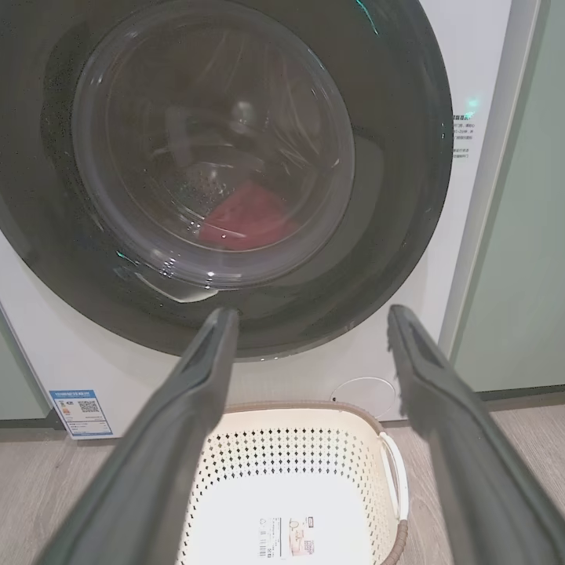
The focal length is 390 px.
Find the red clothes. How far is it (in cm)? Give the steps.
Location: (246, 220)
Opposite edges: (225, 200), (263, 244)
Span in pixels = sqrt((263 - 225)^2 + (244 - 200)^2) = 58 px
True span ≈ 7.2 cm
Distance from the camera = focal length * true span / span in pixels = 390 * 7.2 / 58 = 48.4 cm
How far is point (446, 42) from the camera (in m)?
0.375
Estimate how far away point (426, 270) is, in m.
0.516
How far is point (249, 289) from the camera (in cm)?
49.2
